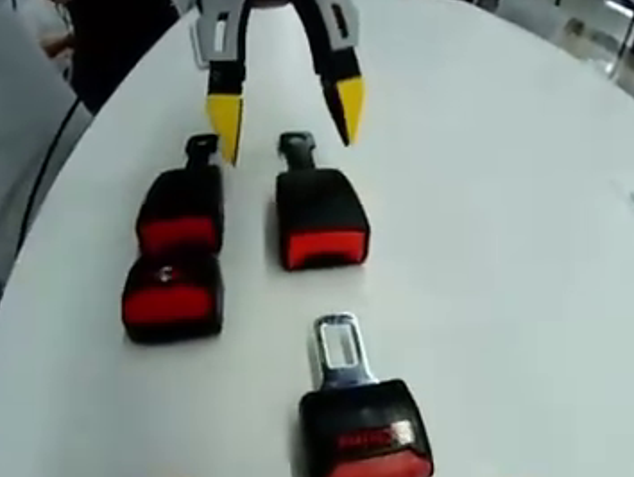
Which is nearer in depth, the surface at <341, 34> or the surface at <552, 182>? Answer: the surface at <341, 34>
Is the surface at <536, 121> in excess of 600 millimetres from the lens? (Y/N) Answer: N
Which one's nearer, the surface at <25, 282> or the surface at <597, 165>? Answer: the surface at <25, 282>
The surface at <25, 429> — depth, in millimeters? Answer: approximately 141 millimetres
